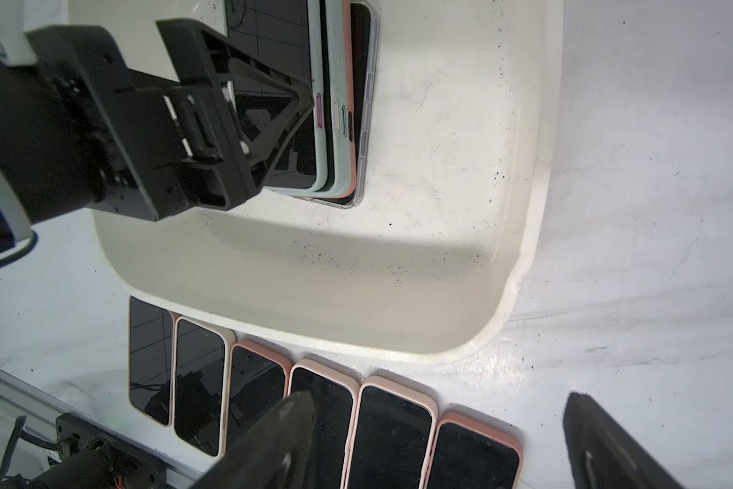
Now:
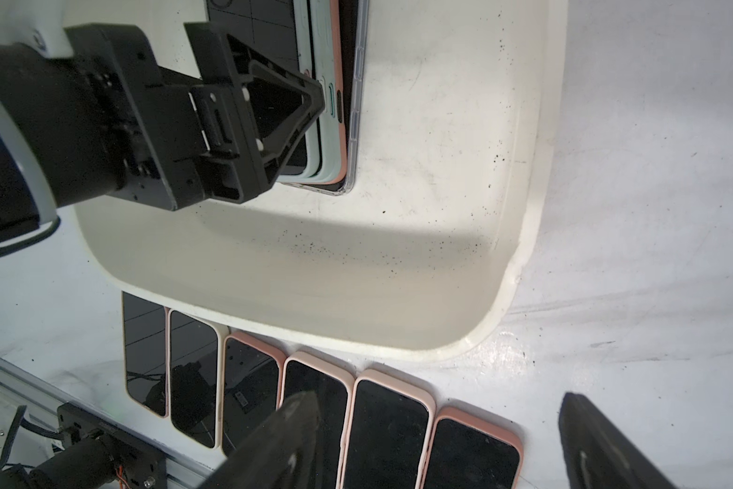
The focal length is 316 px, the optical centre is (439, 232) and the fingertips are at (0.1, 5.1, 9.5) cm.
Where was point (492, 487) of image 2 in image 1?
out of view
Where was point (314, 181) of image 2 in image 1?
[325, 195]
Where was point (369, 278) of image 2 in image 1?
[375, 287]
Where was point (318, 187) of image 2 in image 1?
[328, 201]
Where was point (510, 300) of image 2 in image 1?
[511, 307]
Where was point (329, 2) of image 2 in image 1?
[343, 30]
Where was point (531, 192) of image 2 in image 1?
[530, 207]
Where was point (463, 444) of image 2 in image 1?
[465, 447]
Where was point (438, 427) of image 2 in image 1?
[440, 431]
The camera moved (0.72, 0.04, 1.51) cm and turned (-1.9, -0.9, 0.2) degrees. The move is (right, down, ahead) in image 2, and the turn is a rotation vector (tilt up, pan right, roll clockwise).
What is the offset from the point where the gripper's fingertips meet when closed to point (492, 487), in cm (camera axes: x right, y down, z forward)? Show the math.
Same point in image 1: out of view, so can't triangulate
Depth by eye ≈ 25.5 cm
Right of the camera ≈ 4.3 cm
Down from the camera ≈ 19.3 cm
From the fingertips = (right, down, depth) - fingertips = (4.3, 19.3, 25.5) - (0.1, 5.1, 9.5) = (4.2, 14.2, 16.0) cm
Between the fingers? no
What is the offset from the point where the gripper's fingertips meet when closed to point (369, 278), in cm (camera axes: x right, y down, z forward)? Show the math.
Same point in image 1: (375, 287)
Lens distortion: small
Without the rotation = (375, 287) rotated by (1.9, 0.9, -0.2) degrees = (381, 276)
Parallax in x = 381 - 369 = 12 px
Pixels from centre = 381 - 439 = -58 px
Depth = (focal length × move right - pixels from centre × move ahead) / parallax = (316 × 0.72 - (-58) × 1.51) / 12 = (227.52 - (-87.58)) / 12 = 315.1 / 12 = 26.3 cm
Right of the camera ≈ -5.8 cm
Down from the camera ≈ 3.6 cm
From the fingertips = (right, down, depth) - fingertips = (-5.8, 3.6, 26.3) - (0.1, 5.1, 9.5) = (-5.9, -1.5, 16.8) cm
Between the fingers? no
